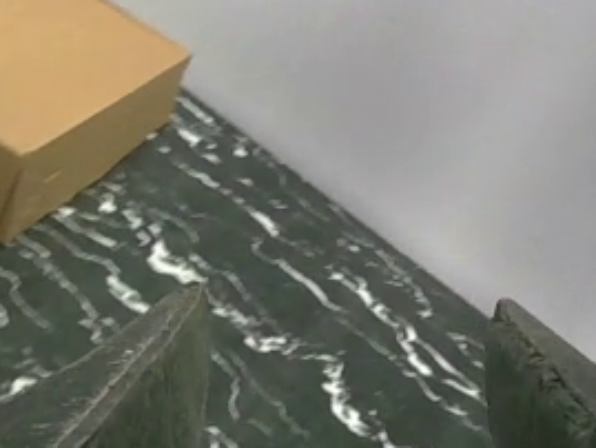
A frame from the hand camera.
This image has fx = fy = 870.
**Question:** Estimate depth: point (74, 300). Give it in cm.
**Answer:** Roughly 50.1 cm.

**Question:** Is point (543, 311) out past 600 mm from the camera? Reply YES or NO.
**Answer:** YES

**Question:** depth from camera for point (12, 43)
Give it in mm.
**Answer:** Depth: 568 mm.

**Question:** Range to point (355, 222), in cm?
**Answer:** I'd estimate 76.5 cm.

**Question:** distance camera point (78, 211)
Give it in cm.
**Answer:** About 57.0 cm.

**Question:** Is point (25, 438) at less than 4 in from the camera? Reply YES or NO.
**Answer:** YES

